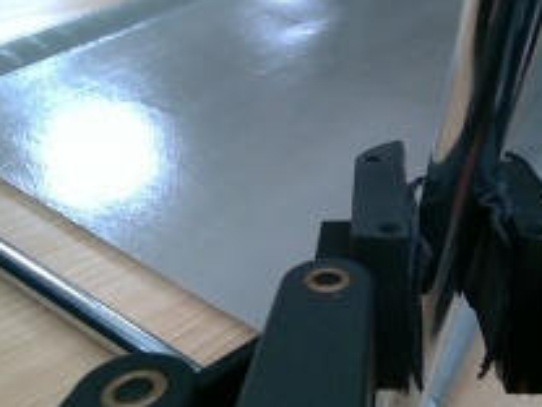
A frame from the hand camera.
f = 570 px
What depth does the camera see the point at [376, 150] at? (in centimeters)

10.7 cm

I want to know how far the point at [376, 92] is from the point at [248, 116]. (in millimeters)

72 mm

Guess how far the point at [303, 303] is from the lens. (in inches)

2.8 in

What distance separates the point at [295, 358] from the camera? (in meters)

0.061 m

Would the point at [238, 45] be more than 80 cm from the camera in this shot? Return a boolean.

false

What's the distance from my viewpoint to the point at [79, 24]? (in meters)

0.347 m

